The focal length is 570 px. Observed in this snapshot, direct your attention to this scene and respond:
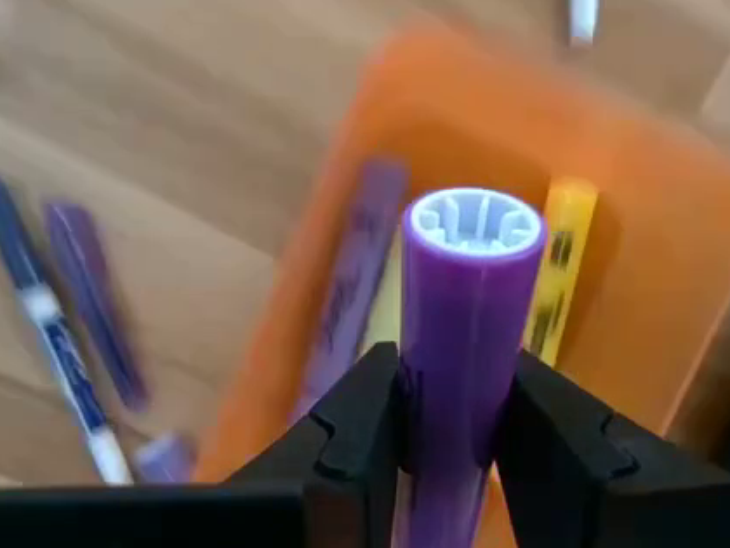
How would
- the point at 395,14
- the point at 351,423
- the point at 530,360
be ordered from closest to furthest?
1. the point at 351,423
2. the point at 530,360
3. the point at 395,14

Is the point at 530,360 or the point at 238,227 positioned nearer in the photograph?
the point at 530,360

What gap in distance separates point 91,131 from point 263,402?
0.128m

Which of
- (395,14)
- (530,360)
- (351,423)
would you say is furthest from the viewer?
(395,14)

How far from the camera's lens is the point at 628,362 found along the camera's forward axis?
0.234 meters

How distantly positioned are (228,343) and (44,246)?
82 millimetres

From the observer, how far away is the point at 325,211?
227 mm

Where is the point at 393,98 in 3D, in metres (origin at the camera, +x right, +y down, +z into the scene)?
(0.012, -0.070, 0.222)

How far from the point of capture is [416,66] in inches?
8.67

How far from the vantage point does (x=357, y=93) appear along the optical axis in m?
0.221

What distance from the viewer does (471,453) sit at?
0.275 ft

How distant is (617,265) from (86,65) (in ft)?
0.747

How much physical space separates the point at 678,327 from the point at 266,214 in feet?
0.590

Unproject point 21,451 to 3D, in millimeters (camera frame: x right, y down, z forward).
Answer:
(-141, 73, 238)

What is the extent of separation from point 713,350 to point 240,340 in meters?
0.201

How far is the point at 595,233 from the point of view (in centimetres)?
22.8

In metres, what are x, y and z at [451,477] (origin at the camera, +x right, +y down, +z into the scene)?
(0.013, 0.031, 0.086)

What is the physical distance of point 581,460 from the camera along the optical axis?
0.061 m

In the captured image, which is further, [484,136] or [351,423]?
[484,136]

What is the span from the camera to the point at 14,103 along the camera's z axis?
0.728ft

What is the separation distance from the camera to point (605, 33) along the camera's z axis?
0.219m

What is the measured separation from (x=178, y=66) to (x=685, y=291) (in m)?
0.227

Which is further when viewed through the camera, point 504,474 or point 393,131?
point 393,131
